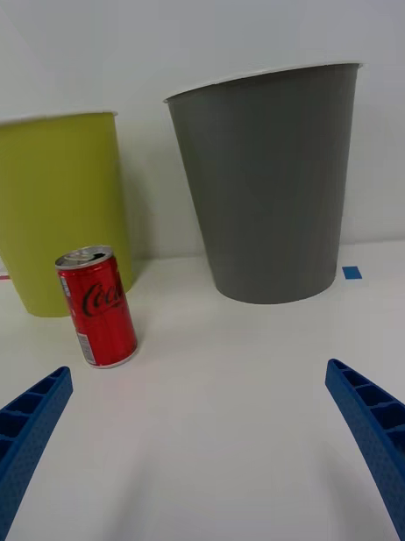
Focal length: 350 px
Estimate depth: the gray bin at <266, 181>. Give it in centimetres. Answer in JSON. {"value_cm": 33.3}
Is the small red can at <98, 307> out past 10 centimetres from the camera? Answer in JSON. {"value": true}
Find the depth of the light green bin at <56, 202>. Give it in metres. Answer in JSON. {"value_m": 0.379}
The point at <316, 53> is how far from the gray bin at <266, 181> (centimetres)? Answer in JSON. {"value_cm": 23.0}
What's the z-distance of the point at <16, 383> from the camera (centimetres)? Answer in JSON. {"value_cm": 31.9}
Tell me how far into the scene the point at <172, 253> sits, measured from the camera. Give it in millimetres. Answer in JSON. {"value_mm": 589}
